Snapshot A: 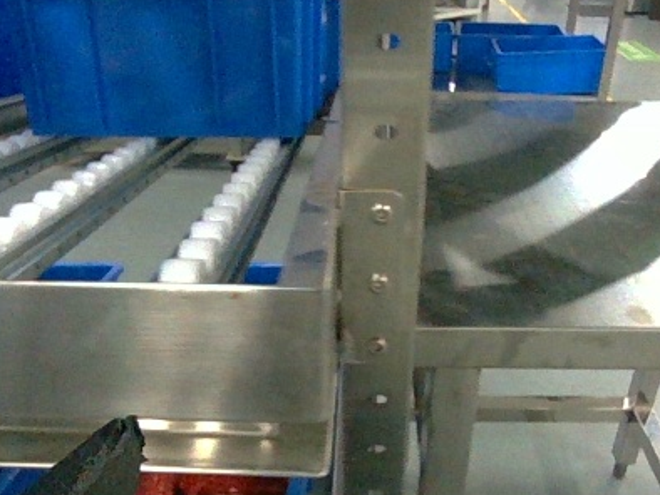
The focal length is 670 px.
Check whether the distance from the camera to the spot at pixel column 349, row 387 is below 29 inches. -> yes
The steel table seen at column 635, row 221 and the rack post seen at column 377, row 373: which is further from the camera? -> steel table
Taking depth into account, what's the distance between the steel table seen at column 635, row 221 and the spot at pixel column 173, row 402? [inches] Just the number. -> 20.4
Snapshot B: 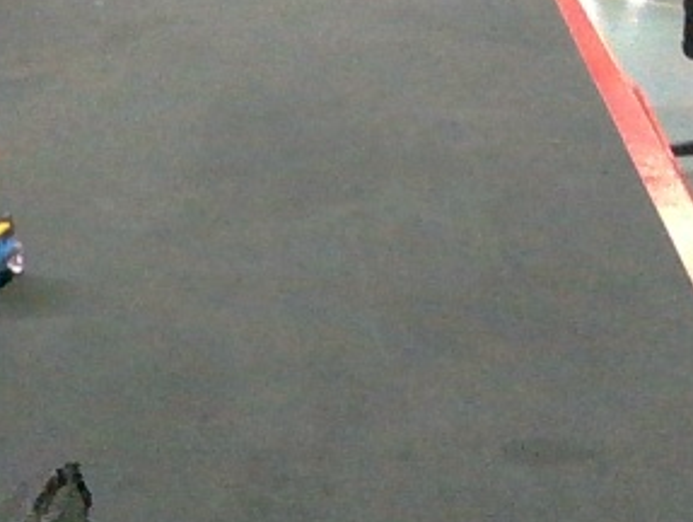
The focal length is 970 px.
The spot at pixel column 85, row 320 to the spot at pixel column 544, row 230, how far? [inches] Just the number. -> 11.1
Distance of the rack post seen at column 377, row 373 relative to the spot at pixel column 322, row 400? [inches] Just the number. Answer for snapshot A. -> 6.3
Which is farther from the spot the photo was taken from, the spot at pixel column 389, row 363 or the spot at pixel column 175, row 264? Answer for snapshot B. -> spot at pixel column 175, row 264
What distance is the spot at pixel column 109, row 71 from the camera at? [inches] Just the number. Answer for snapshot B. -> 34.2
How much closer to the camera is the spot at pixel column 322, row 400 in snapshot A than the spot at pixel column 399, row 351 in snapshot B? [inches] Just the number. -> 7.3
